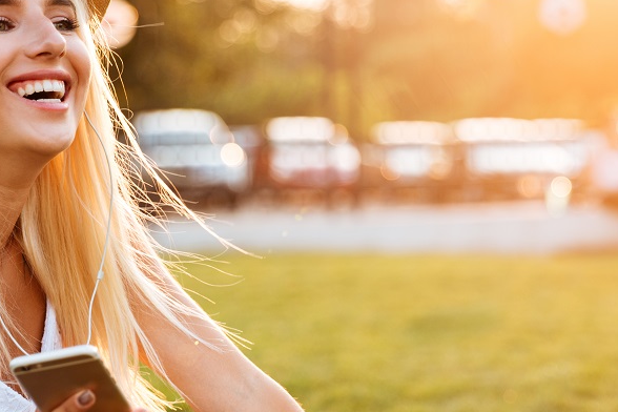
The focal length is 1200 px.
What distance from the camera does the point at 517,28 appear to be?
155 feet

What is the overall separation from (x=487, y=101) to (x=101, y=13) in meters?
55.6

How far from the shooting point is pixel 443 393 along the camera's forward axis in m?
5.73

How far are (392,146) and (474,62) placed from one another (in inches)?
1270

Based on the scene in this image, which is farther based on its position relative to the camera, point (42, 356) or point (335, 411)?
point (335, 411)

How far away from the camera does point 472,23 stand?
62.0 meters

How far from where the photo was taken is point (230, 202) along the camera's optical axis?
2412cm

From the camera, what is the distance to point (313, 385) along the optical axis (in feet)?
19.2

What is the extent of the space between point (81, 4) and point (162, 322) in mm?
582

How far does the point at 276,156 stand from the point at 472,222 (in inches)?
425

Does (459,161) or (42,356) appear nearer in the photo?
(42,356)

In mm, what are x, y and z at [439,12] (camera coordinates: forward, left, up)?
(64450, -6860, 10177)

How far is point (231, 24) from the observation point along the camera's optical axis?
2705 cm

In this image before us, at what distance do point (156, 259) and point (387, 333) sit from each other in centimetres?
547

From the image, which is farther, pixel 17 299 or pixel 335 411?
pixel 335 411

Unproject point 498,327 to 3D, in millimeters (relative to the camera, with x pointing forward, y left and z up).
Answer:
(7853, -1232, -791)

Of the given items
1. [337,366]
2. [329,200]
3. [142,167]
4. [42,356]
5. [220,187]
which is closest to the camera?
[42,356]

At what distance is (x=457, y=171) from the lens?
28445 mm

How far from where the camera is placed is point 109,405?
1.42 m

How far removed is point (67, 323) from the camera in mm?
2039

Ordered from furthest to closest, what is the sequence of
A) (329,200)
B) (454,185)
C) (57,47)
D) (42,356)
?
(454,185)
(329,200)
(57,47)
(42,356)

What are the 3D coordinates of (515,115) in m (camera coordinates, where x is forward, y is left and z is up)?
(57.49, -9.70, 4.25)

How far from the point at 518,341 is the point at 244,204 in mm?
19091
